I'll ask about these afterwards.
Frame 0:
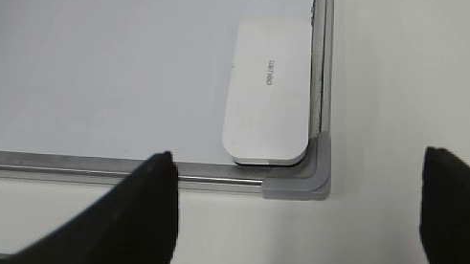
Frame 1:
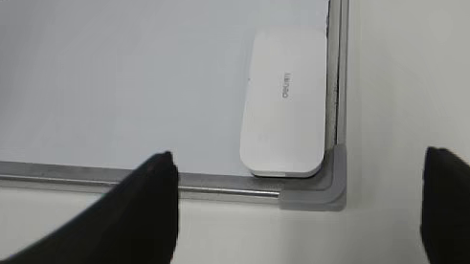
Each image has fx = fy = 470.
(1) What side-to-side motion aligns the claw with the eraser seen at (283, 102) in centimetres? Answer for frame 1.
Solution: Left: 0.7 cm.
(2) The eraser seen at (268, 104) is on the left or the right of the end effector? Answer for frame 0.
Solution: Left.
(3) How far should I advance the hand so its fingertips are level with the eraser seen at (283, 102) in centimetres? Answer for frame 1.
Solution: 21.8 cm.
